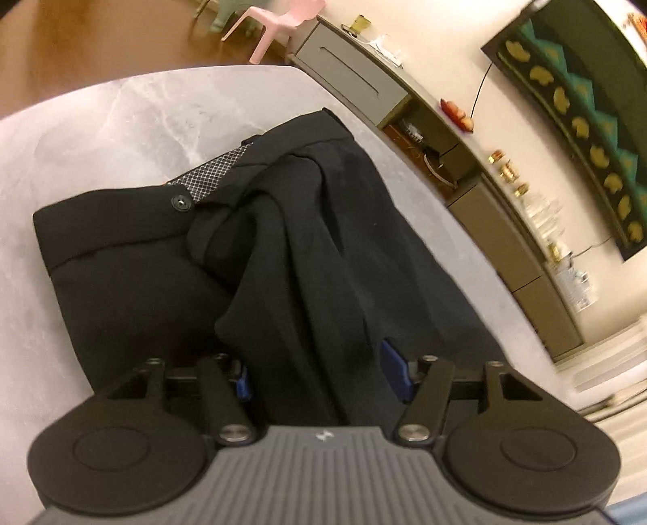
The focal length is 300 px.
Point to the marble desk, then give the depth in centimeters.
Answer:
(101, 121), 18.2 centimeters

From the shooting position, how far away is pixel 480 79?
1177 mm

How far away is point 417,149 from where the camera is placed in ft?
4.323

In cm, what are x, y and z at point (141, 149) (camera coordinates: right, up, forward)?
(-14.6, 10.3, 19.7)

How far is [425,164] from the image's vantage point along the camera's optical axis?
1314mm

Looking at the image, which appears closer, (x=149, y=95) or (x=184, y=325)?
(x=184, y=325)

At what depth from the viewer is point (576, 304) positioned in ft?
4.528

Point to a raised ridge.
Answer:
(299, 250)

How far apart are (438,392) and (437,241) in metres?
0.355

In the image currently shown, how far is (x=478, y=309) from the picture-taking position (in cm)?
38.1

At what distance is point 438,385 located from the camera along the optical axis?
0.255 ft

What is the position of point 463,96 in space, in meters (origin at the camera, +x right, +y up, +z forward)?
(0.737, 0.959, 1.278)

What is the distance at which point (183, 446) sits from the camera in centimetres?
5.4

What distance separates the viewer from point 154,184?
0.191m

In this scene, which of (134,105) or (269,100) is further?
(269,100)

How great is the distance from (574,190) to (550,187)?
15.3cm

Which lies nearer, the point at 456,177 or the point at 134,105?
the point at 134,105

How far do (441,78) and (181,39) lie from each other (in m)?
1.477

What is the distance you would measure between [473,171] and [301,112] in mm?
1283
